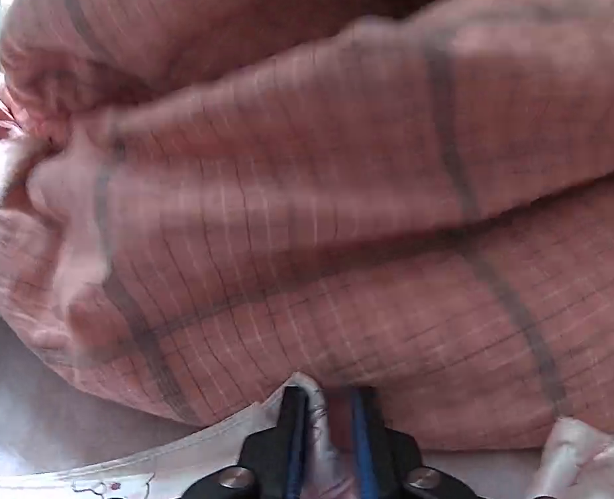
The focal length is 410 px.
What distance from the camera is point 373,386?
109mm

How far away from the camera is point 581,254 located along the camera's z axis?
0.11 meters

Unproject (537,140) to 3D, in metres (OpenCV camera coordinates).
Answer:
(0.066, -0.033, 0.102)

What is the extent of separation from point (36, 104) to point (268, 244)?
0.20m

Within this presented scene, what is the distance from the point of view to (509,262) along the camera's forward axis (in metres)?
0.11

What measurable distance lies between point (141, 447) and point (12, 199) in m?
0.12

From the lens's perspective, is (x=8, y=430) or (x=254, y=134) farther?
(x=8, y=430)

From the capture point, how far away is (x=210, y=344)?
114 mm

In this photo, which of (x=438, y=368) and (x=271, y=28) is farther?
(x=271, y=28)

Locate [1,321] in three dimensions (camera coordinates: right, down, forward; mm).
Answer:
(-220, 44, 229)

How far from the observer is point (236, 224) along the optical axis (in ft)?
0.34

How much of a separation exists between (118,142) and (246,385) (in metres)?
0.09

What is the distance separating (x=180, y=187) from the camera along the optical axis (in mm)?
107

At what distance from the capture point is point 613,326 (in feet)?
0.31

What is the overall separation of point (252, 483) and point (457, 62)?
0.360 ft

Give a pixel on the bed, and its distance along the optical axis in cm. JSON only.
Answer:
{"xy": [396, 179], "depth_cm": 11.0}

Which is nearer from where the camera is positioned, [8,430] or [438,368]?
[438,368]

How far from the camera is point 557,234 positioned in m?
0.12
